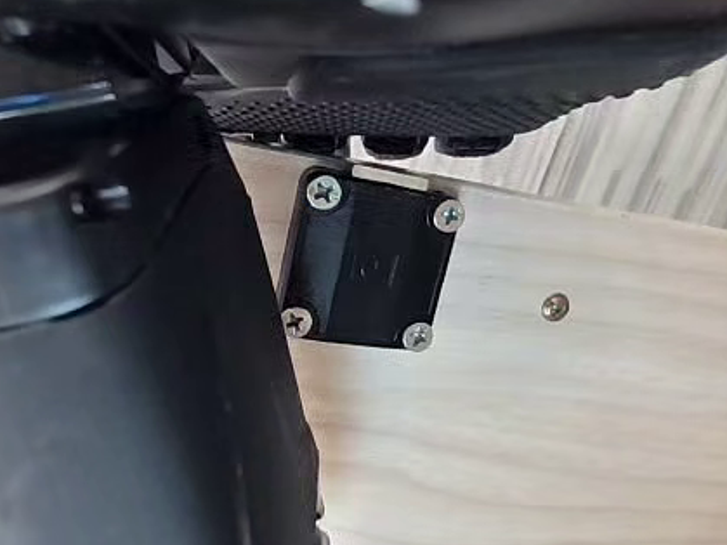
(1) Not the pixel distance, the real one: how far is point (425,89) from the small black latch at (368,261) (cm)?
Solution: 6.8
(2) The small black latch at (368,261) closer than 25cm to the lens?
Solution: yes
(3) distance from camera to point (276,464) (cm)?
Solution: 6.0
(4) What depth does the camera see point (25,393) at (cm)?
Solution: 4.1
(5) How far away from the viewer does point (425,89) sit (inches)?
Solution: 2.3
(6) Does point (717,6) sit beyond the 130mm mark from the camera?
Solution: no
